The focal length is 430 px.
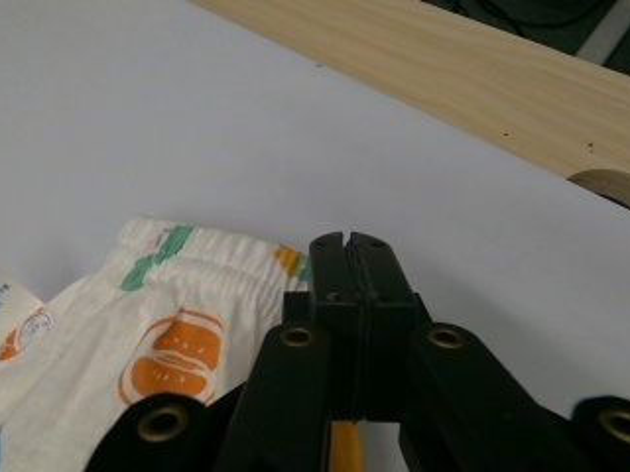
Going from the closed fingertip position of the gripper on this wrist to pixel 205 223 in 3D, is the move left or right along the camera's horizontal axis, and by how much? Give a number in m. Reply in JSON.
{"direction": "left", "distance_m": 0.051}

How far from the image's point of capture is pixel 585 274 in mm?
152

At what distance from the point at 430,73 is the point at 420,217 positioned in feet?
0.365

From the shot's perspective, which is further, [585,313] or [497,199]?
[497,199]

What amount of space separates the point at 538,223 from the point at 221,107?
15.0cm

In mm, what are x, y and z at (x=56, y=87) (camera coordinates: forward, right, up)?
(229, -142, 81)

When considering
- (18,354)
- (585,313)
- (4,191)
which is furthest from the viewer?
(4,191)

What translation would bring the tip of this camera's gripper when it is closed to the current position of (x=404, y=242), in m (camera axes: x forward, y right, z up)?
(0.052, 0.029, 0.004)

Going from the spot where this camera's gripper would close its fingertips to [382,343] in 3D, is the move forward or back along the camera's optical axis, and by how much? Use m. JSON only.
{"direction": "back", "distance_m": 0.033}

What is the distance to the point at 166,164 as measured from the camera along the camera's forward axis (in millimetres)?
195

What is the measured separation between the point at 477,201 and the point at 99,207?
160 millimetres

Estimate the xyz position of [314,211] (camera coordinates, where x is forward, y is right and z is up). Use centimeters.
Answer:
(17.5, -0.1, 1.0)

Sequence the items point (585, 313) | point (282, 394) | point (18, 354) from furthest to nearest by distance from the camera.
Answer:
1. point (585, 313)
2. point (18, 354)
3. point (282, 394)

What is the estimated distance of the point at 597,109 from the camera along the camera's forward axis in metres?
0.217

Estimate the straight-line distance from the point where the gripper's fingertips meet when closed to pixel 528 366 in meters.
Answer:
0.077

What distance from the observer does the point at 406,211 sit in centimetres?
17.2

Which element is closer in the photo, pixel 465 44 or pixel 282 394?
pixel 282 394

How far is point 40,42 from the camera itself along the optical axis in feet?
0.821

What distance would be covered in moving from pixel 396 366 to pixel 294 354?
0.072ft

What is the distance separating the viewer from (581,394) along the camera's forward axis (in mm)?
134

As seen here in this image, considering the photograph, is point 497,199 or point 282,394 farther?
point 497,199

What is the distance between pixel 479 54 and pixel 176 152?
0.580ft

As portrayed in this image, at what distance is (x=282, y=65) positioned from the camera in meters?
0.220

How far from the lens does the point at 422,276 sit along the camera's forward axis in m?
0.157

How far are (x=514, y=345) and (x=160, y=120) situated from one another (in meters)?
0.182

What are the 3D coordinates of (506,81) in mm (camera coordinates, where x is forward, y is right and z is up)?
(232, 103, 83)

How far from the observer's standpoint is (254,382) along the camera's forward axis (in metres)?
0.063
